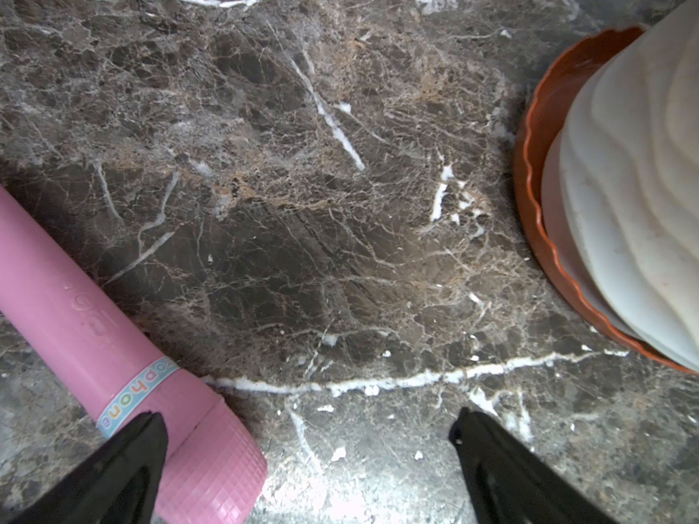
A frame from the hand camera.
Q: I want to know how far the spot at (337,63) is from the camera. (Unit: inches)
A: Approximately 8.1 inches
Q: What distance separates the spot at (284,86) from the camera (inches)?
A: Approximately 7.6 inches
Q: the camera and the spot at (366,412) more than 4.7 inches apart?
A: Yes
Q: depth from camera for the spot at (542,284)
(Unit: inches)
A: Approximately 8.5 inches
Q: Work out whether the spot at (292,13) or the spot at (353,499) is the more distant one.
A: The spot at (292,13)
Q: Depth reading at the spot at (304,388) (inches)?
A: Approximately 6.7 inches
